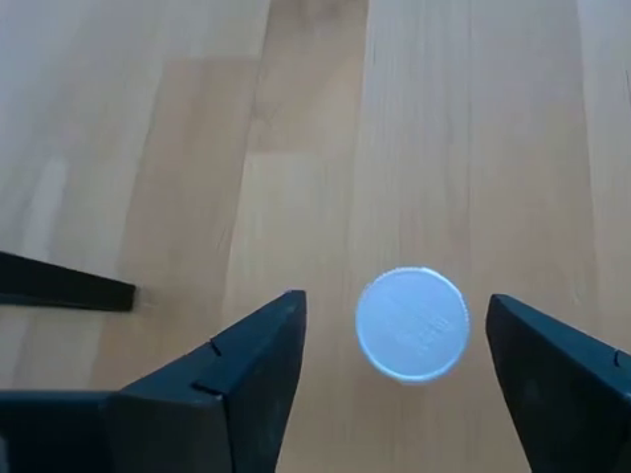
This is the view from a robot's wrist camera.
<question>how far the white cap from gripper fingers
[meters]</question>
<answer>0.011</answer>
